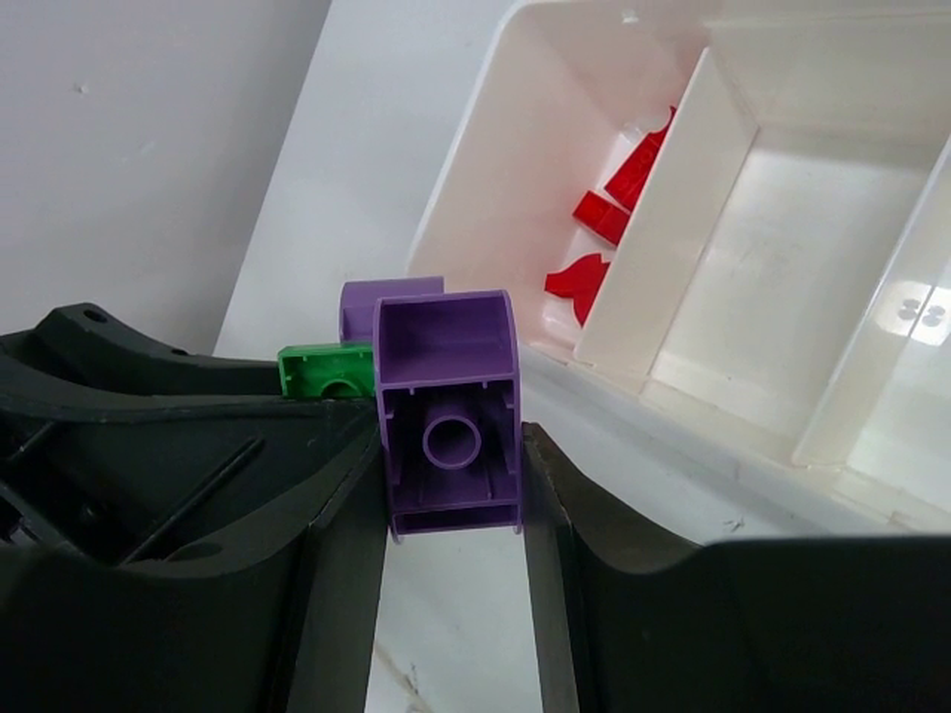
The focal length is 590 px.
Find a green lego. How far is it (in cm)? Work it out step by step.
Position in the image: (324, 370)
Opposite edges: (326, 345), (326, 397)
Span in pixels = 397 - 345 = 52 px
Actual span ≈ 1.5 cm
Distance from the camera = focal length · actual span / span in pixels = 590 · 1.5 / 52 = 17.0 cm
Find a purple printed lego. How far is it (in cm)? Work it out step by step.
Position in the image: (443, 348)
Opposite edges: (441, 294), (457, 528)
Span in pixels = √((457 - 441)² + (528 - 294)²) = 235 px
Actual span ≈ 5.6 cm
Distance from the camera = focal length · actual span / span in pixels = 590 · 5.6 / 235 = 14.1 cm
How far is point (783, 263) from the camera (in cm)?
24.1
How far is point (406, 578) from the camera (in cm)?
36.6
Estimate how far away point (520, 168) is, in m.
0.28
